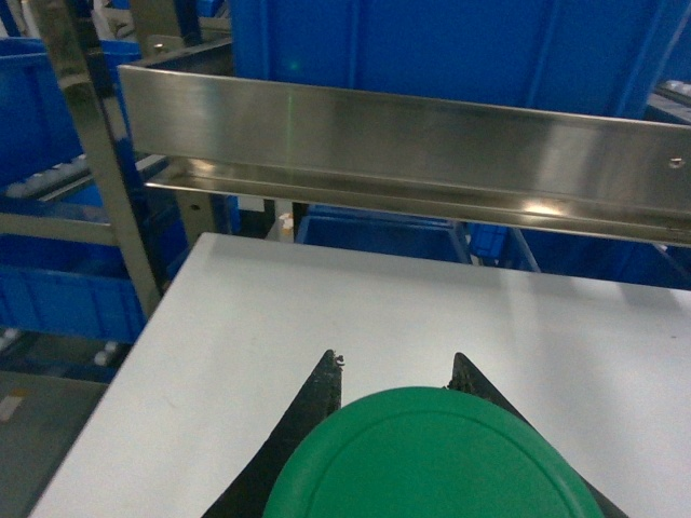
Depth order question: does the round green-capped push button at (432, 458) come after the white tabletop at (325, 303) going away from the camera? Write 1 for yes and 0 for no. 0
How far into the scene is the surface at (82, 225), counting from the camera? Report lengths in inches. 22.6 in
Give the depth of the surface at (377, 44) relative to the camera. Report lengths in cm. 31.4 cm
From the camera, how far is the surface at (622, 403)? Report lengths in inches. 13.9 in
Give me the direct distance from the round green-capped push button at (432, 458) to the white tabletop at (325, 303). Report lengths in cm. 35.0 cm
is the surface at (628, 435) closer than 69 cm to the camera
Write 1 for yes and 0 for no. 1
